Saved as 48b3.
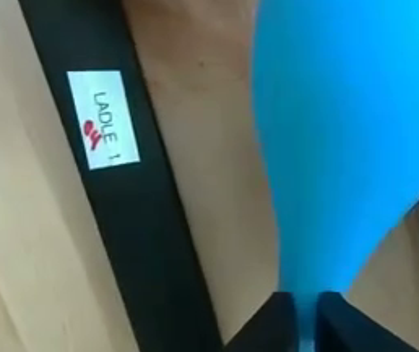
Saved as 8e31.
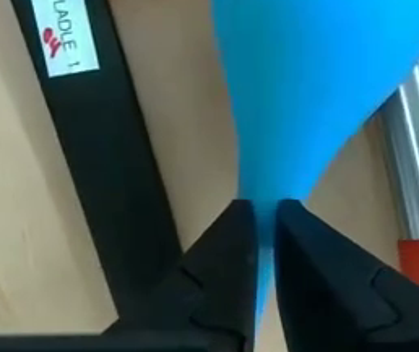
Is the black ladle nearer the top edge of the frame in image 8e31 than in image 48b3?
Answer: Yes.
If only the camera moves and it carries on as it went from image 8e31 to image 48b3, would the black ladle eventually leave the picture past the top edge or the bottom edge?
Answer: The bottom edge.
